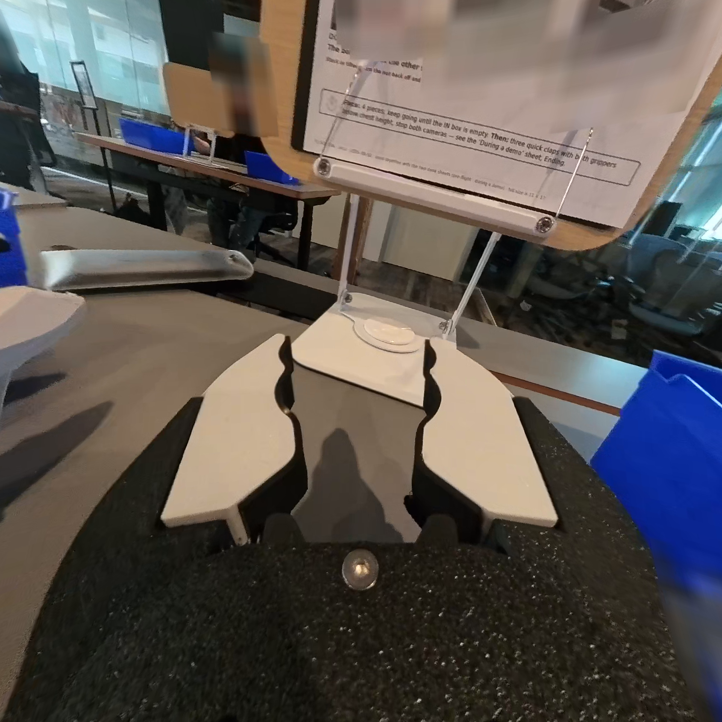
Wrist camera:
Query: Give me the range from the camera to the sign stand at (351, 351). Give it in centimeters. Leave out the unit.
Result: 31.8
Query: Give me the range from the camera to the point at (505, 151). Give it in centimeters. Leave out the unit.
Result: 24.6
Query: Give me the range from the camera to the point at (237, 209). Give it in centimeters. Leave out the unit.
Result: 200.9
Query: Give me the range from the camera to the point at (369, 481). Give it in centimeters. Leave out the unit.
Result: 19.5
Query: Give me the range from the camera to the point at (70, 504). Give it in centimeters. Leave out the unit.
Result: 14.7
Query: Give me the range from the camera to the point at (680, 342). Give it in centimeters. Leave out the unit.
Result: 252.9
